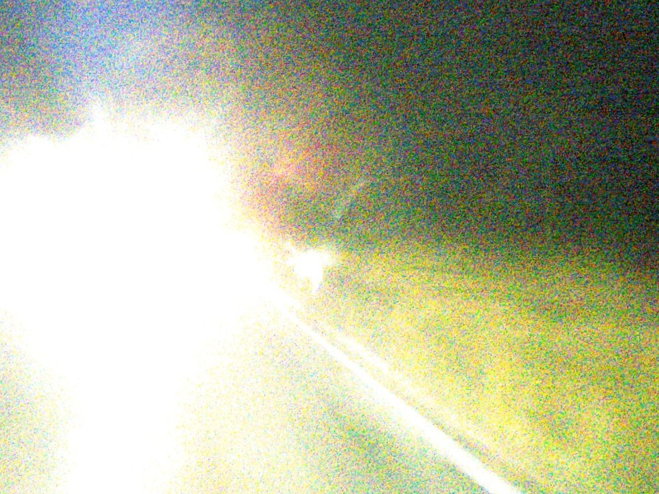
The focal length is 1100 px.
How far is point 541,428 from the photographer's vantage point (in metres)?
7.75

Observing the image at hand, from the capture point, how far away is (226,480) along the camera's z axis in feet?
23.0

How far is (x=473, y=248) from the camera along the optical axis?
96.8 feet

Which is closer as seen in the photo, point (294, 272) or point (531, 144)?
point (531, 144)

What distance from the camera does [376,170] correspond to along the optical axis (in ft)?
131

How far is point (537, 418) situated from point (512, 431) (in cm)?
21

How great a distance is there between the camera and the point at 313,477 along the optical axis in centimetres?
707

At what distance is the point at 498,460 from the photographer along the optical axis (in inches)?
301

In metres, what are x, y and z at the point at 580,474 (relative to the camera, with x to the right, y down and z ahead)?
(1.49, 1.30, 6.80)

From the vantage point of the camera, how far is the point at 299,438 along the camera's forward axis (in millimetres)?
8444

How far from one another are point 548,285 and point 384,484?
14.8 meters

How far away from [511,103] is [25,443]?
19235mm

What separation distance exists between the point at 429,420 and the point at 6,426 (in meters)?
3.56

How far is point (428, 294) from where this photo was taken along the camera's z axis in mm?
21252

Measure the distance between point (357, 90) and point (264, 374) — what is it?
3020 cm

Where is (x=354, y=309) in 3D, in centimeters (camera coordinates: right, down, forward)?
(39, 94, 1756)

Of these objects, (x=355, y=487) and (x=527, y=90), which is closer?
(x=355, y=487)

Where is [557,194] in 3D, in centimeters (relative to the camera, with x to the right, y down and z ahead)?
(444, -99, 2204)

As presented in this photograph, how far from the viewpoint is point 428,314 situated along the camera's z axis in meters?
18.4

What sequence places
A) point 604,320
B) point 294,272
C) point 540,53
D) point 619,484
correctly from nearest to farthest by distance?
point 619,484, point 604,320, point 540,53, point 294,272

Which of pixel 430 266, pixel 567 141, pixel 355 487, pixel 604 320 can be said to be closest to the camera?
pixel 355 487

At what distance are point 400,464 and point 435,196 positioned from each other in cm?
2849

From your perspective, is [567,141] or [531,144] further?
[531,144]
